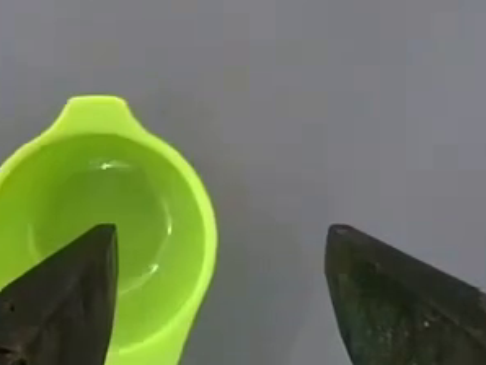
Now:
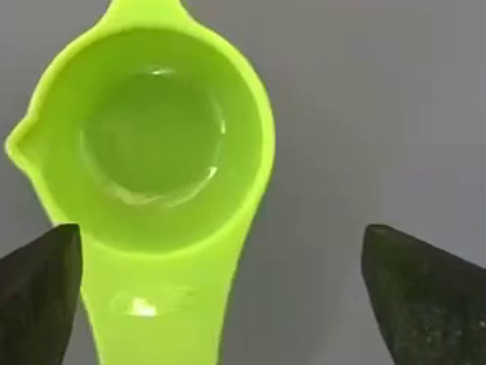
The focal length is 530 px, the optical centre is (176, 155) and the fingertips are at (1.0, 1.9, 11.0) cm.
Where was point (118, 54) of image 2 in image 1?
[67, 153]
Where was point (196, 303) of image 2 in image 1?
out of view
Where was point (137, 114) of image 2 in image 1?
[85, 206]
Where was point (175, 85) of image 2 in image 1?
[123, 178]
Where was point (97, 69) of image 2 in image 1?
[46, 167]
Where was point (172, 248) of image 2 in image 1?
[119, 346]
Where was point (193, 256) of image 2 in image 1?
[135, 354]
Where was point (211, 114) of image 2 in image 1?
[157, 207]
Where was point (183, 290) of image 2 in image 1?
out of view
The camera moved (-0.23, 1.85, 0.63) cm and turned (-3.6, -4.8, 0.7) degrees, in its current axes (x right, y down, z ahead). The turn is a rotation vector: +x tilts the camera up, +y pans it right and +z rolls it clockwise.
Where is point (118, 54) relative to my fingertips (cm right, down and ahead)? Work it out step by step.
Match in image 1: (67, 153)
Lens distortion: small
With the camera's turn undone = (67, 153) rotated by (3.6, 4.8, -0.7) degrees = (112, 121)
Disparity in y = 121 − 54 = 67 px
Pixels from centre = 121 − 155 = -34 px
Depth = (focal length × move down − pixels from centre × move ahead) / disparity = (530 × 1.85 − (-34) × 0.63) / 67 = (980.5 − (-21.42)) / 67 = 1001.92 / 67 = 15.0 cm
Right of the camera = (x − centre x) × depth / focal length = (118 − 176) × 15.0 / 530 = -1.6 cm
Down from the camera = (y − centre y) × depth / focal length = (54 − 155) × 15.0 / 530 = -2.9 cm
Offset = (right, down, depth) − fingertips = (-1.6, -2.9, 15.0) − (1.0, 1.9, 11.0) = (-2.6, -4.8, 4.0) cm
Between the fingers? no
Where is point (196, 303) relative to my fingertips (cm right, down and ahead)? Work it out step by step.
Match in image 1: out of view, so can't triangulate
Estimated depth ≈ 14.6 cm
Right of the camera = (x − centre x) × depth / focal length = (196 − 176) × 14.6 / 530 = 0.6 cm
Down from the camera = (y − centre y) × depth / focal length = (303 − 155) × 14.6 / 530 = 4.1 cm
Offset = (right, down, depth) − fingertips = (0.6, 4.1, 14.6) − (1.0, 1.9, 11.0) = (-0.4, 2.2, 3.6) cm
Between the fingers? no
